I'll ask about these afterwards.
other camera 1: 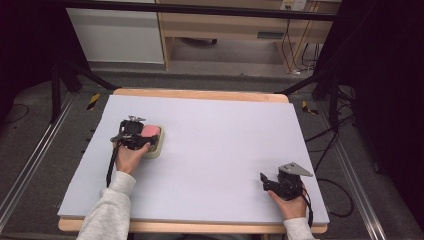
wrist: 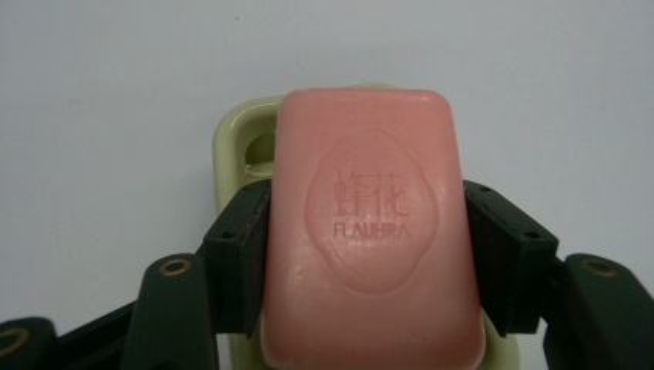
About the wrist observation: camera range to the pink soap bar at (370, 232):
0.079 metres
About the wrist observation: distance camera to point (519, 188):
0.160 metres
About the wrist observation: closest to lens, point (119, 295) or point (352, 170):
point (352, 170)
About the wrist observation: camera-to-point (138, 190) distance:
0.152 metres
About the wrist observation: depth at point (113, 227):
0.144 metres
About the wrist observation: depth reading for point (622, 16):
0.214 metres
